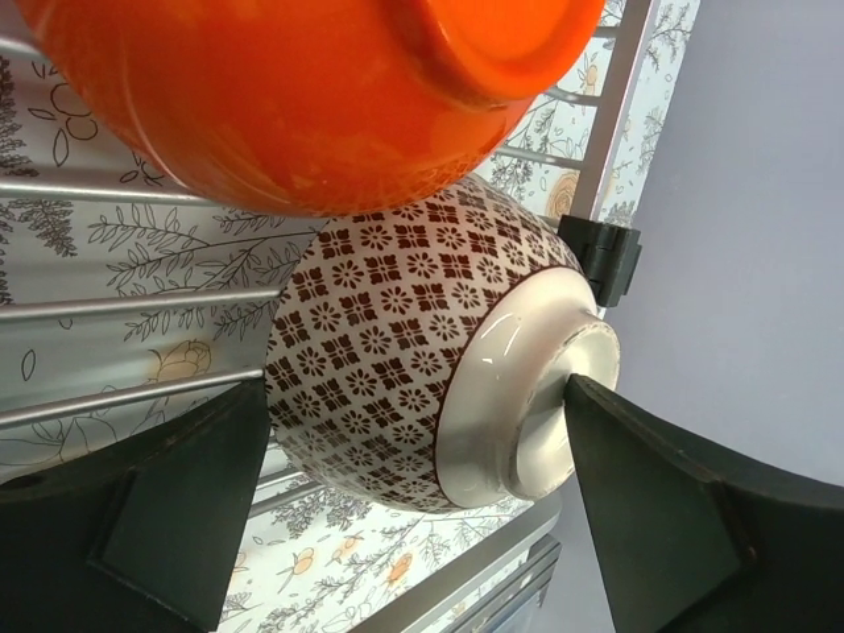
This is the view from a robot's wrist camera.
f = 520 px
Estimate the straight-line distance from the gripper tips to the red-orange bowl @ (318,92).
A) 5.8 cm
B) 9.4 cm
B) 9.4 cm
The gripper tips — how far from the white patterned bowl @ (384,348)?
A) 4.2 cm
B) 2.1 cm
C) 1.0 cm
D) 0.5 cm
A) 4.2 cm
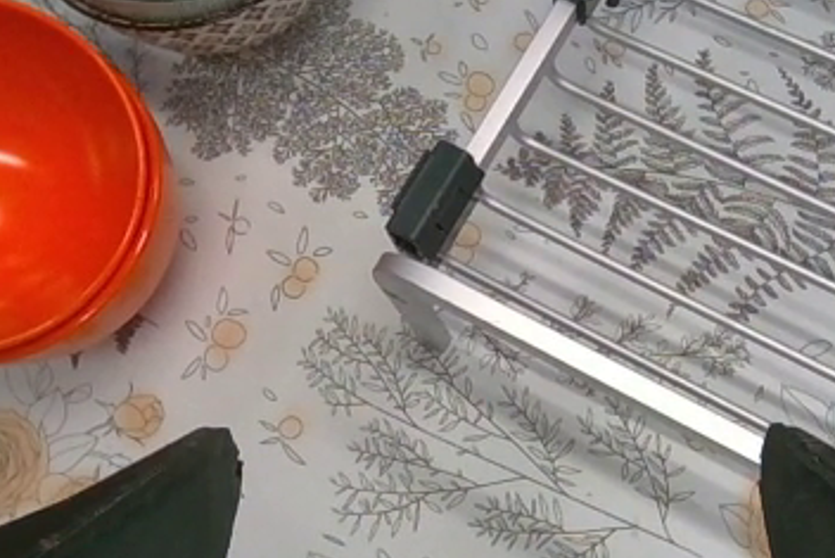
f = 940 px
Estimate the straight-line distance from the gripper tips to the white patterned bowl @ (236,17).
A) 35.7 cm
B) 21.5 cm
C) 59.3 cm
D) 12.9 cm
B) 21.5 cm
